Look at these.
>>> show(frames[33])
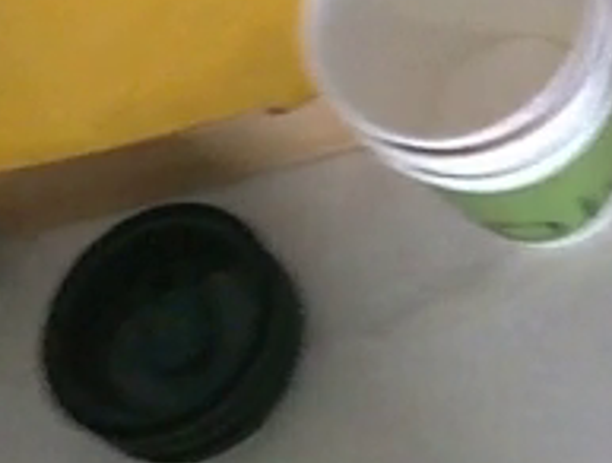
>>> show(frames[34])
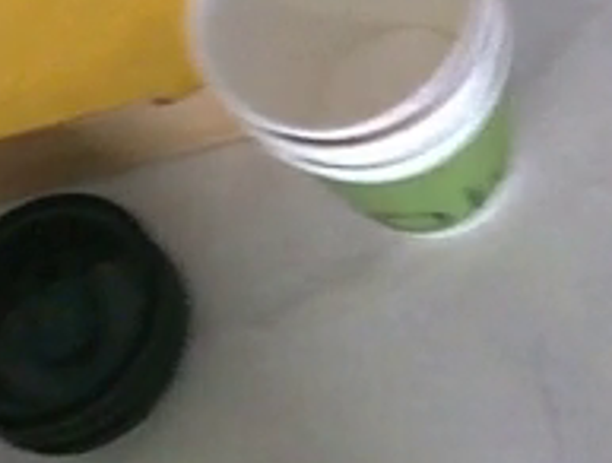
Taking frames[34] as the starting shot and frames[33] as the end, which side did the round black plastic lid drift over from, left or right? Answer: Left.
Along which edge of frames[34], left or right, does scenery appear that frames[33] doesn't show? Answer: Right.
